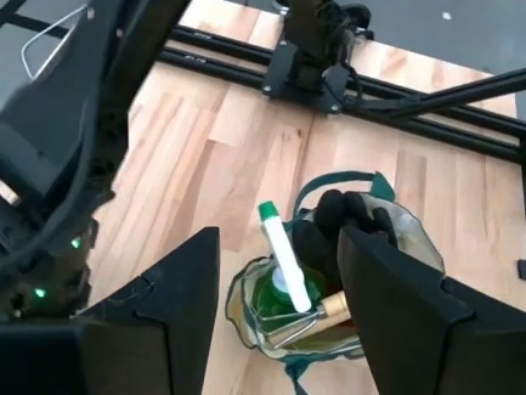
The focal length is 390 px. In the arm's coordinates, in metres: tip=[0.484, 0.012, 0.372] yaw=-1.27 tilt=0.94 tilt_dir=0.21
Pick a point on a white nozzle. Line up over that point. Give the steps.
White nozzle: at (282, 266)
Spot straight below the gripper: (218, 391)
Gap right in the image ≈ 0.042 m
Gap up in the image ≈ 0.074 m
Image right, in the arm's axes = (cos(yaw), sin(yaw)) = (cos(-1.27), sin(-1.27)) = (0.296, -0.955)
Image up, in the arm's axes = (-sin(yaw), cos(yaw)) = (0.955, 0.296)
Move = gap right × image right + gap up × image up = 0.042 × (0.296, -0.955) + 0.074 × (0.955, 0.296) = (0.083, -0.018) m
Goal = tip + move = (0.484, 0.012) + (0.083, -0.018) = (0.567, -0.006) m
Distance to move = √(0.083² + (-0.018)²) = 0.085 m
Lined up to begin with (within 0.02 m)? 0.085 ≥ 0.02, so no
